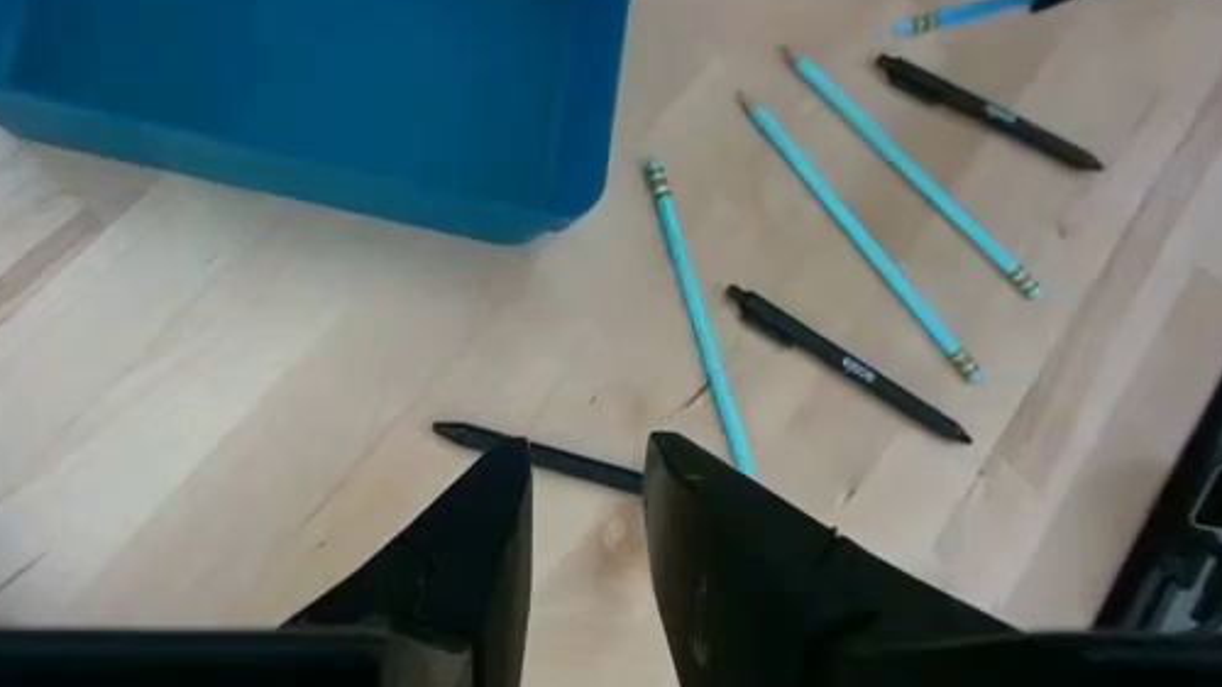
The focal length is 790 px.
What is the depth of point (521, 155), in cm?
36.9
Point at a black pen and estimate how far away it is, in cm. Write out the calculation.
Position in the image: (766, 316)
Edges: (726, 292), (965, 444)
Size in pixels = sqrt((965 - 726)^2 + (444 - 292)^2) = 283 px
True size: about 14.4 cm
Depth = focal length * true size / size in pixels = 790 * 14.4 / 283 = 40.2 cm
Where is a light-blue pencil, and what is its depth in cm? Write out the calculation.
Position in the image: (815, 74)
Edges: (787, 49), (1039, 295)
Size in pixels = sqrt((1039 - 787)^2 + (295 - 49)^2) = 352 px
True size: about 18.6 cm
Depth = focal length * true size / size in pixels = 790 * 18.6 / 352 = 41.7 cm
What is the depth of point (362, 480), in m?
0.330
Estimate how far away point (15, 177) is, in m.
0.322
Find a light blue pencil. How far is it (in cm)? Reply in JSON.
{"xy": [810, 172], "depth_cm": 39.8}
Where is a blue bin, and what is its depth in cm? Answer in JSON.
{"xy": [326, 45], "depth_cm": 35.9}
